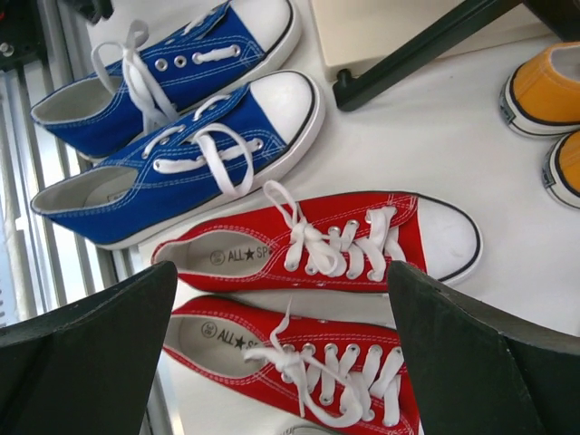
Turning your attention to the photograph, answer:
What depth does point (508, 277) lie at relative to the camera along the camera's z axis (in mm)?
297

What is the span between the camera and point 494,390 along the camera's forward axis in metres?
0.074

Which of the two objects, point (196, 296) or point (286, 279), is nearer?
point (286, 279)

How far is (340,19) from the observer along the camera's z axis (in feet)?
1.082

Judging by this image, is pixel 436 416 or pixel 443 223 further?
pixel 443 223

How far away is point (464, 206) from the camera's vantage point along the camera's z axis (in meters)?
0.312

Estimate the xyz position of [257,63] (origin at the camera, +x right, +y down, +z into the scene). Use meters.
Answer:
(-0.030, -0.144, 0.327)

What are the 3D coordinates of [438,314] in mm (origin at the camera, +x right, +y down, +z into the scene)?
(42, 27, 101)

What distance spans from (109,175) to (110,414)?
0.795 ft

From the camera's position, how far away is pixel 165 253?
10.25 inches

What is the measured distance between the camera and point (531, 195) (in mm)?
307

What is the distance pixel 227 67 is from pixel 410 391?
30.4 centimetres

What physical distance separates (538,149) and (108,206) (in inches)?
14.68

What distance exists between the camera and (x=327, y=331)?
0.259 metres

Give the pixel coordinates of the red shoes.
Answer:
(300,245)

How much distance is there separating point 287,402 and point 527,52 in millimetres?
374

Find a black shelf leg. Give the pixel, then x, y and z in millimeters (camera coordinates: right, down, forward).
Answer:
[409,46], at (92, -133, 270)

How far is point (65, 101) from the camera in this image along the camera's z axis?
0.303 m

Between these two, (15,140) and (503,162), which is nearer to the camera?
(503,162)
